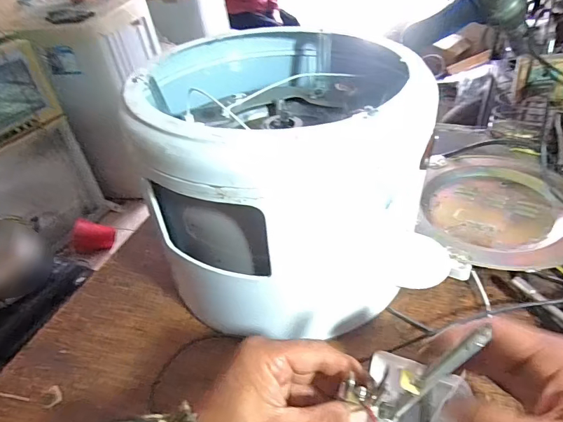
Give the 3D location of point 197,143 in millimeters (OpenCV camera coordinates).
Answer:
(-52, -42, 252)

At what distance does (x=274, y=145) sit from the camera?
24.7 cm

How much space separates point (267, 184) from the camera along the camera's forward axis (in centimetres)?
25.5

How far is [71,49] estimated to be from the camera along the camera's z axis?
4.884 feet

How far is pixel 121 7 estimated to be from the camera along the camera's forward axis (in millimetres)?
1699

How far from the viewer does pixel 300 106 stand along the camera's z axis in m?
0.42

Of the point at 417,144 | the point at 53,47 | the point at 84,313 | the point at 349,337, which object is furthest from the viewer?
the point at 53,47

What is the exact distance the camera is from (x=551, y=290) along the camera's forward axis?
1.259ft

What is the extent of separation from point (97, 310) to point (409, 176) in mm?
324

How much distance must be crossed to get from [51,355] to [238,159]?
0.27 metres

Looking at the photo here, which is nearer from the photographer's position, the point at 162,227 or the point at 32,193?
the point at 162,227

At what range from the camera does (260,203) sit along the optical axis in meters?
0.26

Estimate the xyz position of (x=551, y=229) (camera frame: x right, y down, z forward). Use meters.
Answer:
(0.295, 0.020, 0.419)

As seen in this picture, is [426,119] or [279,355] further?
[426,119]

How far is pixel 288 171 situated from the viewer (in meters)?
0.26

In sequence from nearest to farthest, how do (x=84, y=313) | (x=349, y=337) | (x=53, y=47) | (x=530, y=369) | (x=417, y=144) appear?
(x=530, y=369)
(x=417, y=144)
(x=349, y=337)
(x=84, y=313)
(x=53, y=47)

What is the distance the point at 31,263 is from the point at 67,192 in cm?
42.9

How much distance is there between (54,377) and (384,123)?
1.128ft

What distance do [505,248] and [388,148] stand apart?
231 mm

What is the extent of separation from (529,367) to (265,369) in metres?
0.15

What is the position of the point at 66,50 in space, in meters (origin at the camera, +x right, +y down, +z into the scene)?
(-0.771, -0.583, 1.489)

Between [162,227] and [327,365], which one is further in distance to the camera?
[162,227]

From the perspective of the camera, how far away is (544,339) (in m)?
0.22
